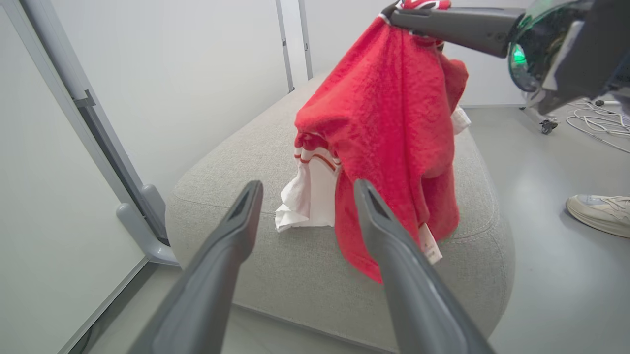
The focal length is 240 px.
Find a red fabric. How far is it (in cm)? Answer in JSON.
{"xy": [375, 114], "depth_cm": 17.4}
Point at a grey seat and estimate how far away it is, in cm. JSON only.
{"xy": [300, 285], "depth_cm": 34.4}
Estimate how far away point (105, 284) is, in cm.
53.5
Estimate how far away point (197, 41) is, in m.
0.763
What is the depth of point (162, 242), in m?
0.686
